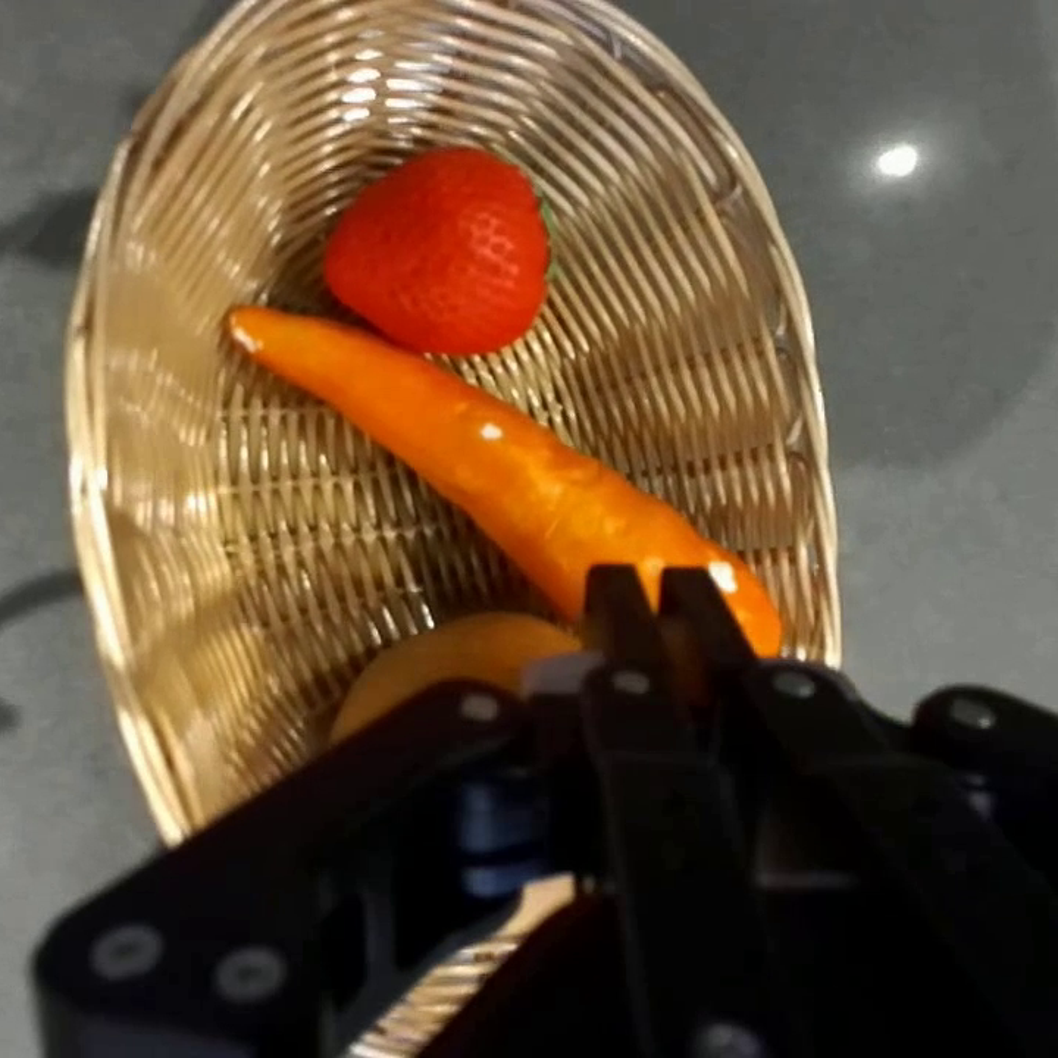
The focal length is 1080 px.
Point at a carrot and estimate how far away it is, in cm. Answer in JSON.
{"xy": [476, 447], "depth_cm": 23.2}
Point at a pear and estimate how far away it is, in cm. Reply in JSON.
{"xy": [445, 651], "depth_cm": 22.2}
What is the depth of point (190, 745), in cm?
20.4
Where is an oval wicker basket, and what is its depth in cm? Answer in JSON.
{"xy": [168, 484], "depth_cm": 21.7}
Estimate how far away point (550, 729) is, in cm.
12.6
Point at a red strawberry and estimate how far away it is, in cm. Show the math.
Pixel: (441, 252)
Edge pixels: (325, 252), (548, 252)
Span in the image = 548 - 325 = 223 px
Real span: about 4.7 cm
Distance = focal length * real span / span in the image = 1080 * 4.7 / 223 = 22.8 cm
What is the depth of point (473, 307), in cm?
22.5
